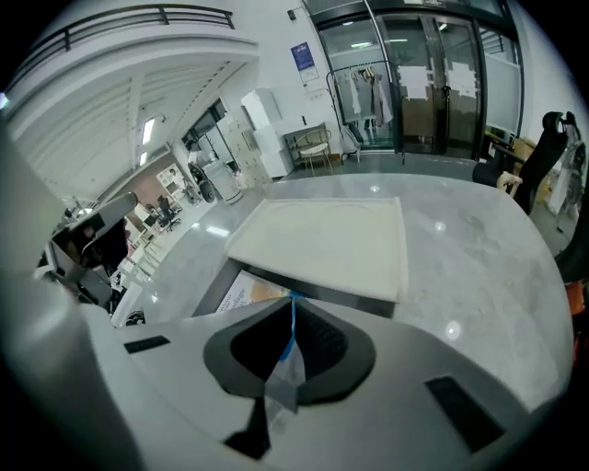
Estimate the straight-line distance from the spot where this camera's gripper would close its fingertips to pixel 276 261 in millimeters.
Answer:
66

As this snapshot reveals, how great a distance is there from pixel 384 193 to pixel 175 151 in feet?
22.360

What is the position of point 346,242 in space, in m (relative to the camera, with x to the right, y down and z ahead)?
(0.059, 0.013, 0.158)

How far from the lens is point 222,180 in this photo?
1.533ft

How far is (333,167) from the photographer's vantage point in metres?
2.132

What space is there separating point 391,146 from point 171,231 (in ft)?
18.406

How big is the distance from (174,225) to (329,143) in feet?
15.395

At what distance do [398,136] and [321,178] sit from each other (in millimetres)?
2446

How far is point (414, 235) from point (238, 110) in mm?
3028

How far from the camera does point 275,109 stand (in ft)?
6.474

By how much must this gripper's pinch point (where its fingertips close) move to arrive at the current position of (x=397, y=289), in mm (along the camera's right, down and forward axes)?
(97, -1, -3)

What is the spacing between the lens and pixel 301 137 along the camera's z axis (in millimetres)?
2003

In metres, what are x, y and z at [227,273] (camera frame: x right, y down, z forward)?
(-0.105, 0.065, 0.198)

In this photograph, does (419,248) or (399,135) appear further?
(399,135)

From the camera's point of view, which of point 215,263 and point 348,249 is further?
point 215,263

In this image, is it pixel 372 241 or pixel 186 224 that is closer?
pixel 372 241

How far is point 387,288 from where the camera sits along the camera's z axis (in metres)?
0.107

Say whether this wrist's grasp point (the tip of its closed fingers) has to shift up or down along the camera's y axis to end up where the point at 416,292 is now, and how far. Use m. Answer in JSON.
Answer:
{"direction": "down", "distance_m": 0.025}

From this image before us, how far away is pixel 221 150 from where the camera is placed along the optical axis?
358.7 centimetres

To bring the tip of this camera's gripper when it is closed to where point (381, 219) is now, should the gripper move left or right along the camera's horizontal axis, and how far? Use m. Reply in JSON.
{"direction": "right", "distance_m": 0.115}

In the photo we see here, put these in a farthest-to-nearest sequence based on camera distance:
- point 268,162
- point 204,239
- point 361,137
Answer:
point 268,162
point 361,137
point 204,239

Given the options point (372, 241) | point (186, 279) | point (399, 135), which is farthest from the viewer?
point (399, 135)

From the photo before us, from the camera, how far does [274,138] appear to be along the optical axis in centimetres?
208.8

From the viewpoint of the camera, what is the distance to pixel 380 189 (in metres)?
0.314

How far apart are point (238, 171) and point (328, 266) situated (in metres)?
4.087

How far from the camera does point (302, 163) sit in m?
2.636

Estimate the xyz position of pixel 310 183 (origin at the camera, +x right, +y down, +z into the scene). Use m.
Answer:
(0.048, -0.160, 0.448)
